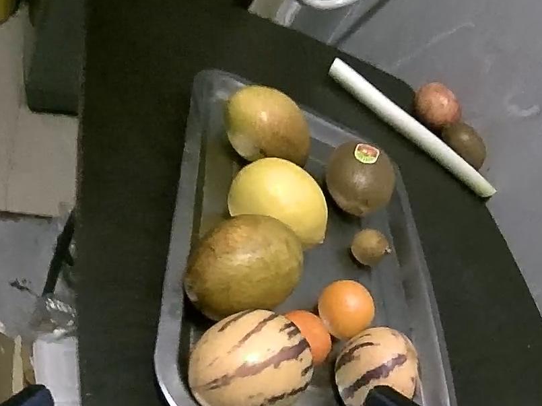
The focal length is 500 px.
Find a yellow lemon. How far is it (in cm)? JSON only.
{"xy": [277, 200], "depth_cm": 27.3}
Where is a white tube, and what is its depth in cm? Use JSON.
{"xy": [413, 133], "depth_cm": 51.5}
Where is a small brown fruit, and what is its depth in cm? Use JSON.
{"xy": [369, 246], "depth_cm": 33.9}
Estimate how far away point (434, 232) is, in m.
0.438
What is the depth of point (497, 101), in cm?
53.3
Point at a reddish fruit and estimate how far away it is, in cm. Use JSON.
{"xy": [437, 103], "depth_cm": 55.8}
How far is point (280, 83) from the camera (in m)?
0.462
